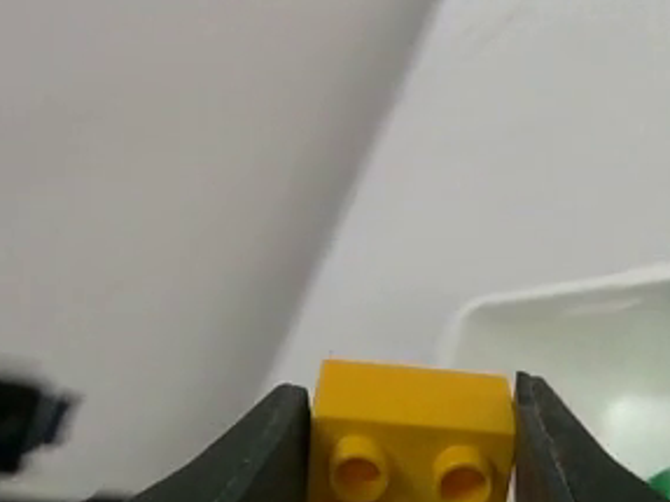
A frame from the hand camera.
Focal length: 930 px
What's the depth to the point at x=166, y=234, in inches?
About 31.6 inches.
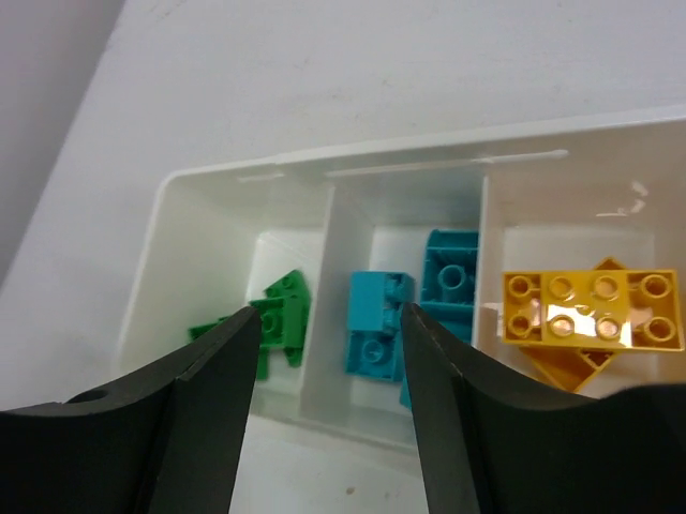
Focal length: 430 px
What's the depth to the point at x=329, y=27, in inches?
About 15.1 inches.
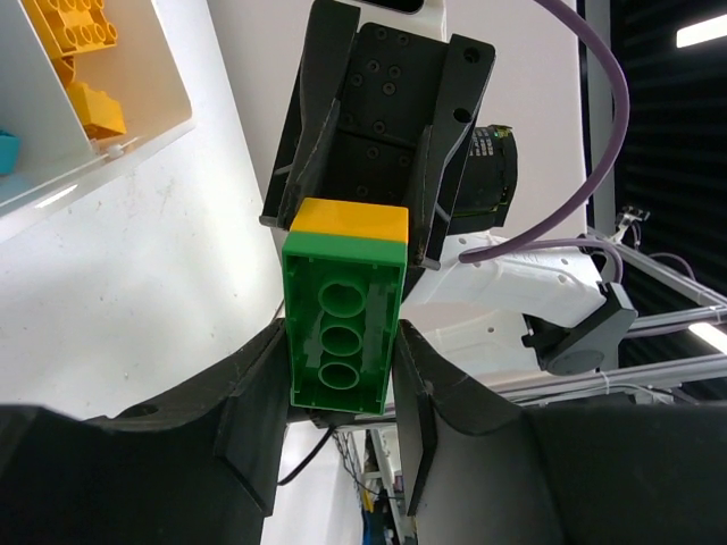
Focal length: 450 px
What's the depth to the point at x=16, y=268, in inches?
About 9.7 inches.
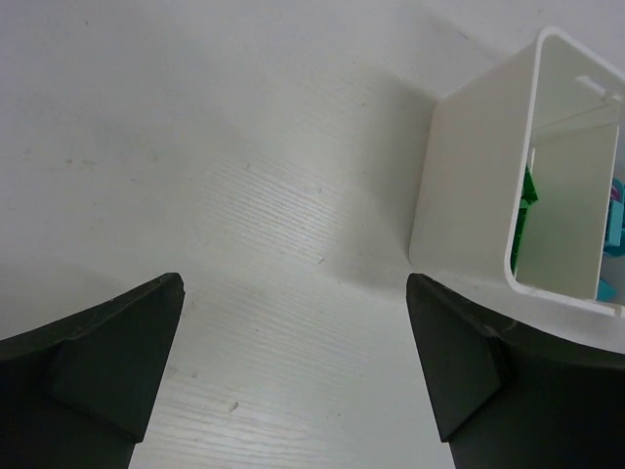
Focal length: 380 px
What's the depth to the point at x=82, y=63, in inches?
About 7.4 inches.
